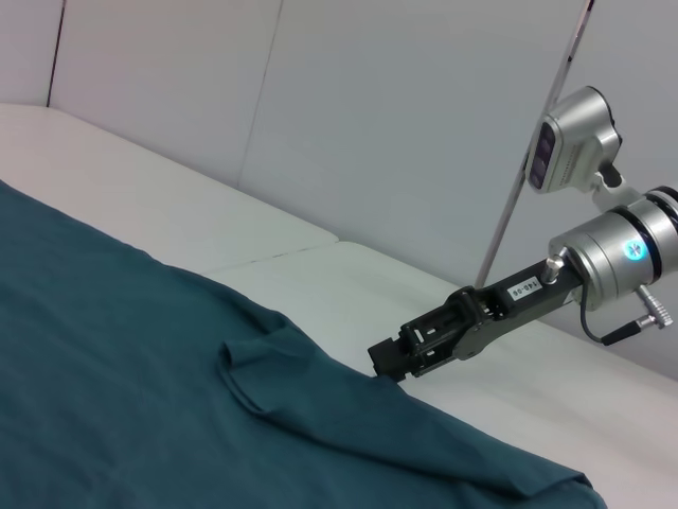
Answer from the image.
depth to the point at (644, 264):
480 mm.
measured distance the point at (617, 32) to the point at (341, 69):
334 mm.
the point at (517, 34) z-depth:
762 mm.
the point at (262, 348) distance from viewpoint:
448 mm.
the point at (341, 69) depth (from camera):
863 mm.
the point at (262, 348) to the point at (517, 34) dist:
524 mm.
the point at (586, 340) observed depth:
772 mm.
